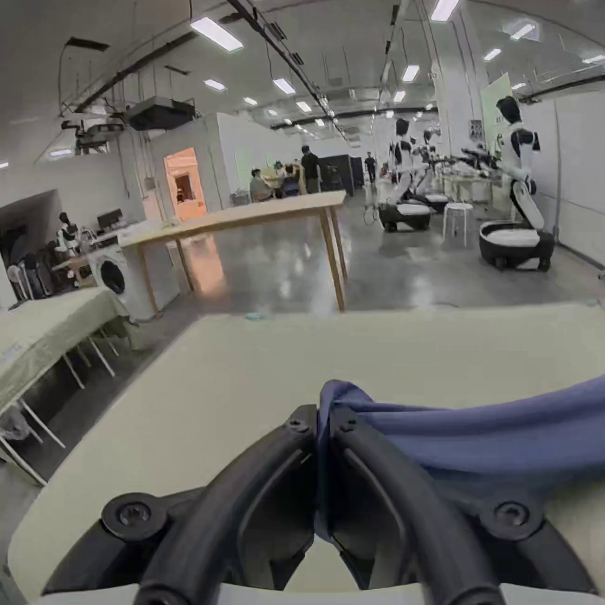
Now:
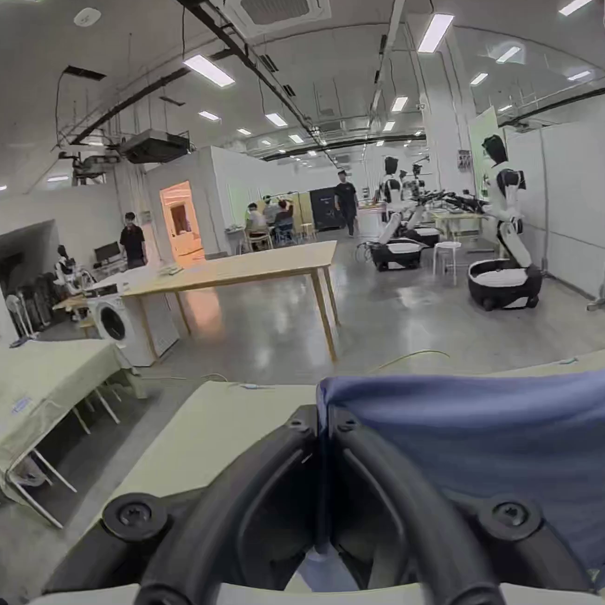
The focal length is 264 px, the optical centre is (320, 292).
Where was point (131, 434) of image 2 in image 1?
[126, 386]
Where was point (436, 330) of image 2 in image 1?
[446, 285]
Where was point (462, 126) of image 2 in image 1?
[474, 97]
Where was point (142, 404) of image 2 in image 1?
[139, 357]
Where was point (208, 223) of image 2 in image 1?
[213, 190]
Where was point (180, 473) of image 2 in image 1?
[163, 402]
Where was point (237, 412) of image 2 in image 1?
[235, 337]
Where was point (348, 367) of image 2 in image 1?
[356, 316]
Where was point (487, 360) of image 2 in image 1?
[502, 314]
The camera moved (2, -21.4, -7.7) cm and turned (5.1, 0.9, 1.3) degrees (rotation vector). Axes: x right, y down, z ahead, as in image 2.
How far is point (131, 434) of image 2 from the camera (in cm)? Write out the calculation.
Same point in image 1: (126, 386)
Lens distortion: too large to triangulate
Estimated depth ≈ 126.8 cm
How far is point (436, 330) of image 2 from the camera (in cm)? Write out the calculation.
Same point in image 1: (446, 285)
Lens distortion: too large to triangulate
Estimated depth ≈ 199.7 cm
